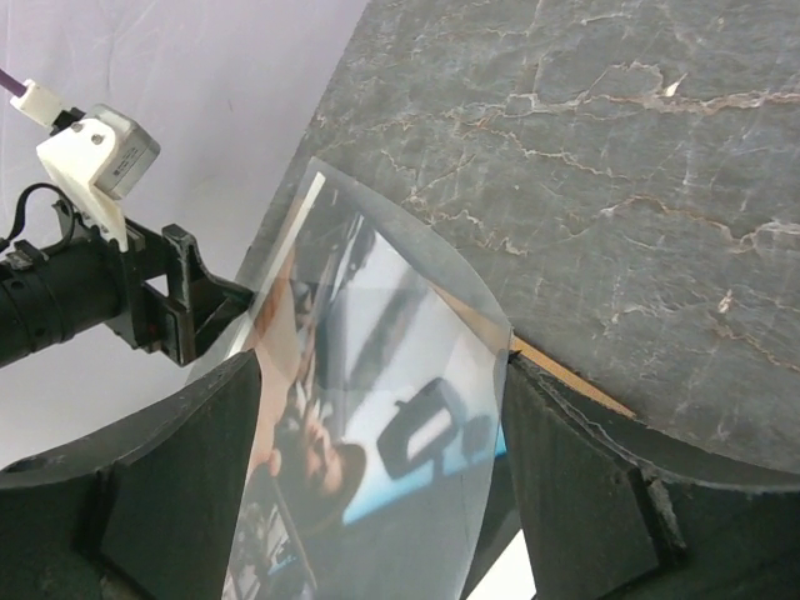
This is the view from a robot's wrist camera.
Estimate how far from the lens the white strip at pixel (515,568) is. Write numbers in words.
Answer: eighteen centimetres
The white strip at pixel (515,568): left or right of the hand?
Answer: right
